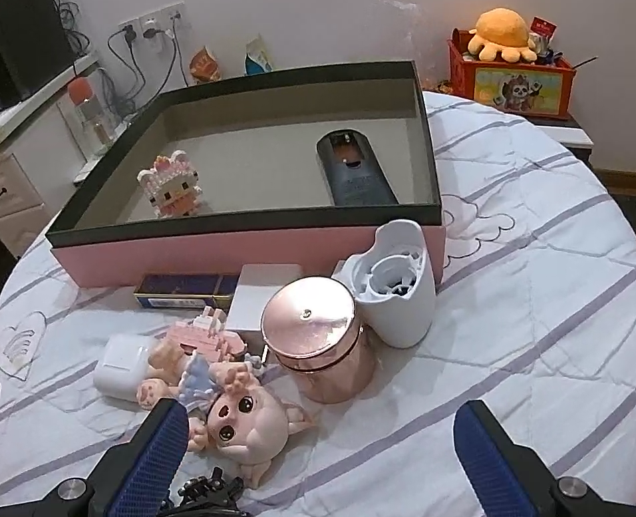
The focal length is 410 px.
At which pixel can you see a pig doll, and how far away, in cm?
[247,422], 17.1 cm

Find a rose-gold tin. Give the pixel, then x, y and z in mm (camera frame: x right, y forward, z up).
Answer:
(317, 339), at (0, 174, -35)

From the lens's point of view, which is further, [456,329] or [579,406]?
[456,329]

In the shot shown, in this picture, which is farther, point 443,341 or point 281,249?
point 281,249

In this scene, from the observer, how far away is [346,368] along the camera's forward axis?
18.4 cm

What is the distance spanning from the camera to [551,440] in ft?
0.529

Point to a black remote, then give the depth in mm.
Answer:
(355,170), 309 mm

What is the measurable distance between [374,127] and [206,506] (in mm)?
345

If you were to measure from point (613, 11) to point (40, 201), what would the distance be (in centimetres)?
178.9

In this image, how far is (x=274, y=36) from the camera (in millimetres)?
1116

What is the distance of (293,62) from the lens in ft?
3.838

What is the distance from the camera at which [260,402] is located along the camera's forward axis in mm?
177

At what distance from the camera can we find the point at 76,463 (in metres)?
0.190

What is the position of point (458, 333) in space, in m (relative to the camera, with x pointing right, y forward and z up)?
(0.078, 0.216, -0.040)

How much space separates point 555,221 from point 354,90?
0.233 meters

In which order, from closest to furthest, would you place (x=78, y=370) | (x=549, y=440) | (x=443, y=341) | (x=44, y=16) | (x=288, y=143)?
(x=549, y=440) → (x=443, y=341) → (x=78, y=370) → (x=288, y=143) → (x=44, y=16)

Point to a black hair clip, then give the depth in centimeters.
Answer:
(201, 499), 16.6 centimeters

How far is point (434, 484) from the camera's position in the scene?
16.0 cm

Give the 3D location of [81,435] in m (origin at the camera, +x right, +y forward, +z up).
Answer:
(-0.145, 0.203, -0.104)

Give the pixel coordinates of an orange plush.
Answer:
(501, 34)

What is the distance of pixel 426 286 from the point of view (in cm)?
20.4

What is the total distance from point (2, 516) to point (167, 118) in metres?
0.443
